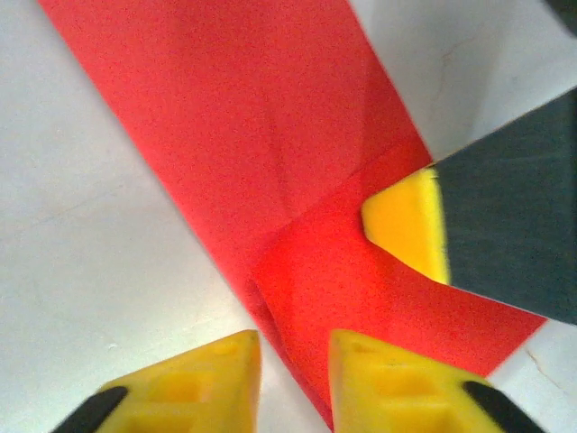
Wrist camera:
depth to the point at (157, 27) (inches)	4.5
depth to the point at (154, 281) (inches)	4.4
depth to the point at (196, 43) (inches)	4.6
depth to the point at (273, 136) (inches)	5.0
depth to the point at (508, 32) (inches)	6.7
